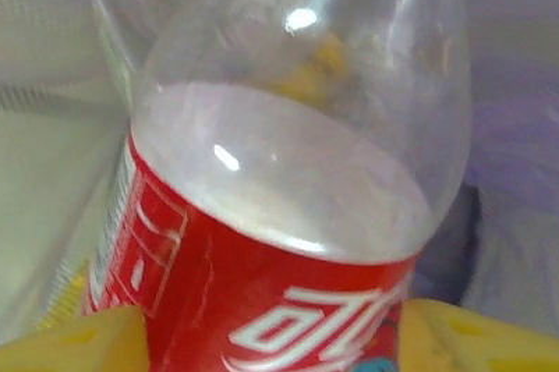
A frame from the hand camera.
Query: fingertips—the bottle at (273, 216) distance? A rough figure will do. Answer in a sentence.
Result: It's 1 in.
